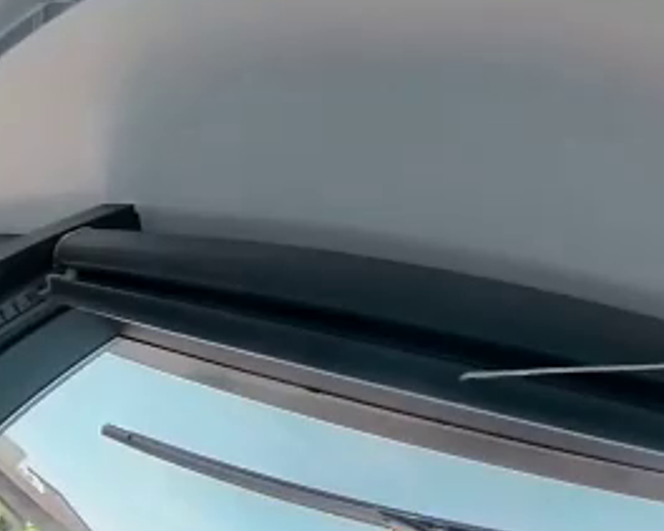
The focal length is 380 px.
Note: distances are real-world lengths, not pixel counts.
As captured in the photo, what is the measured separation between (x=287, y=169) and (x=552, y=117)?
8.82 inches

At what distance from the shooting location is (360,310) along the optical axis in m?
0.225

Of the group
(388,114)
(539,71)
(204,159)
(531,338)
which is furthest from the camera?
(204,159)

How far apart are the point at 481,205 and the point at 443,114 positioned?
0.073 metres

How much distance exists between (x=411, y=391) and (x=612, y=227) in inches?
7.67

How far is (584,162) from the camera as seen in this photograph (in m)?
0.234

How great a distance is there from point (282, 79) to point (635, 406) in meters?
0.358

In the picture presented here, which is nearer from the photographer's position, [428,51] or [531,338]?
[531,338]

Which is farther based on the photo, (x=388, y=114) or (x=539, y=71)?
(x=388, y=114)

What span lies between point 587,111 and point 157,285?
324 millimetres

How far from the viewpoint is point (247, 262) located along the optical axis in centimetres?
27.9

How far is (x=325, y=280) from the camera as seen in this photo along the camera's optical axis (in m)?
0.249

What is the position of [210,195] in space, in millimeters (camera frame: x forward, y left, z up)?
(429, 125, 73)

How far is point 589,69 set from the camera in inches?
8.53

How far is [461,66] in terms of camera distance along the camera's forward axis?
26.5 cm

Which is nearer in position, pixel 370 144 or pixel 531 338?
pixel 531 338

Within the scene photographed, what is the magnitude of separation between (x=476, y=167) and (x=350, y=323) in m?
0.153

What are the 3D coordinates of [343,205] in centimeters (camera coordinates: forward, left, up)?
(35.2, -0.9, 5.2)

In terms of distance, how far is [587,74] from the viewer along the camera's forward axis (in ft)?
0.717

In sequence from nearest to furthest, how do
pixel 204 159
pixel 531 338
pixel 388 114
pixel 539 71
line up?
pixel 531 338 → pixel 539 71 → pixel 388 114 → pixel 204 159

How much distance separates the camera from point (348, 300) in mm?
233

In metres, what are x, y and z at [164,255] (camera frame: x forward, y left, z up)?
(0.313, 0.127, 0.011)

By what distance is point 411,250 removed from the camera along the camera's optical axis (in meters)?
0.331
